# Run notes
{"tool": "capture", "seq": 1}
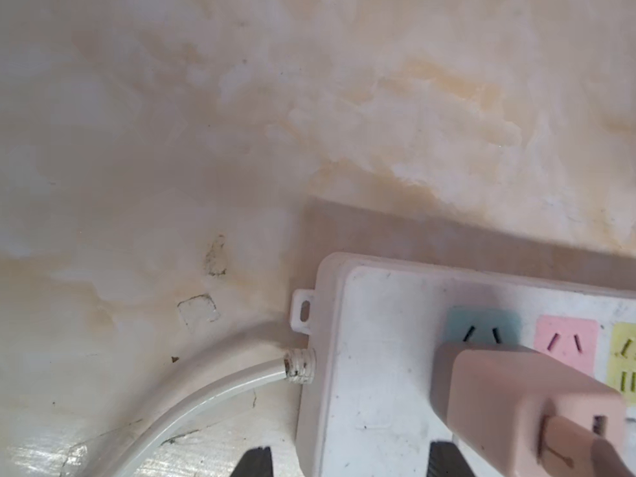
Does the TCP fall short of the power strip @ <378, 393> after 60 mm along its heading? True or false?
False
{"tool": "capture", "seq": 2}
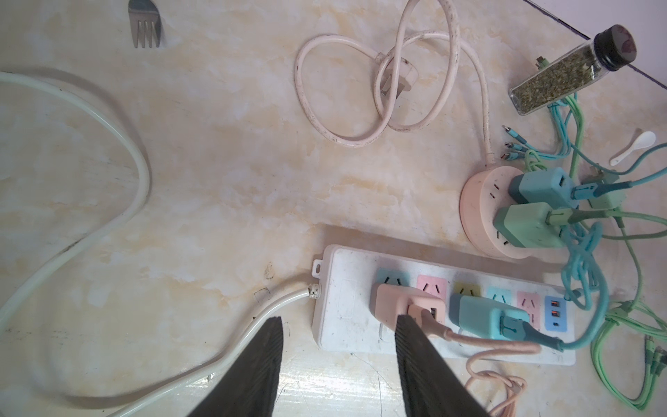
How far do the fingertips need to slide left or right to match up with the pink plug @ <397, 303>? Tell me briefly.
Looks like 43 mm to the right.
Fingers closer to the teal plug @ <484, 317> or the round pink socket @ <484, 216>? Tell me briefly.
It's the teal plug that's closer.
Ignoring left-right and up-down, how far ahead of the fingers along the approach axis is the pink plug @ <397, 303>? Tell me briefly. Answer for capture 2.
The pink plug @ <397, 303>: 53 mm.
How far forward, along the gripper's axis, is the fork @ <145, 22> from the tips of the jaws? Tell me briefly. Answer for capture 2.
191 mm forward.
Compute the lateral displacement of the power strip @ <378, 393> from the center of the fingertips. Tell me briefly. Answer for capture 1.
For the power strip @ <378, 393>: 12 mm to the right.
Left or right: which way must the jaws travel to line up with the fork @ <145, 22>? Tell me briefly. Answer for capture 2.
Hmm, left.
